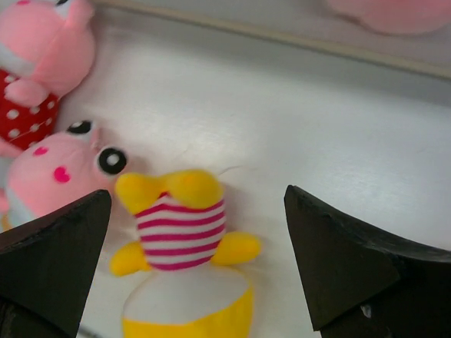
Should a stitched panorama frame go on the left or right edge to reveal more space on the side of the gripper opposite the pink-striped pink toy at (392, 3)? left
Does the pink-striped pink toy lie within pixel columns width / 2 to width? yes
